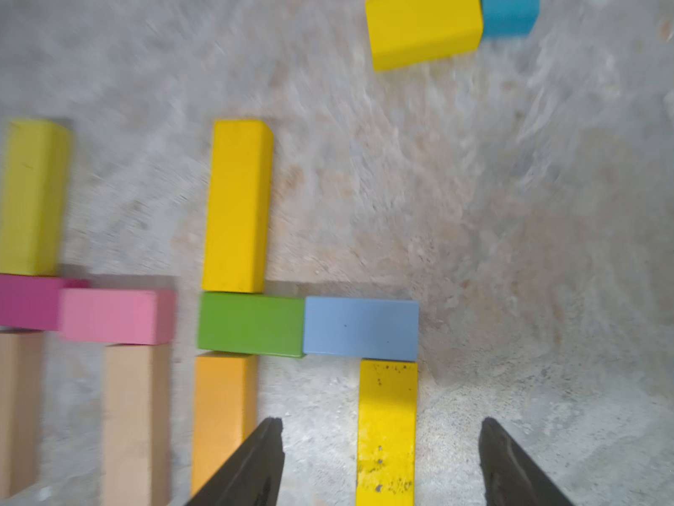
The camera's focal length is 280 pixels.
Q: What move in the plane normal to the approach direction makes the tool tip face the yellow bar at [242, 138] head-on? Use centimetres.
A: Lining up the fingers on the yellow bar at [242, 138] means moving them 7.9 centimeters to the left and 7.8 centimeters up.
Q: you're the gripper. is the green block at [250, 324] less than 20 centimeters from your fingertips?
A: yes
Q: How far are you from the blue block at [351, 327]? Measure from the fingertips. Use centimetres.
A: The gap from the gripper tips to the blue block at [351, 327] is around 6.1 centimeters.
Q: How much approach distance remains between the fingertips and the yellow bar at [242, 138]? Use centimetres.
A: Only counting the approach direction, the yellow bar at [242, 138] is forward of the fingertip plane by 11.3 centimeters.
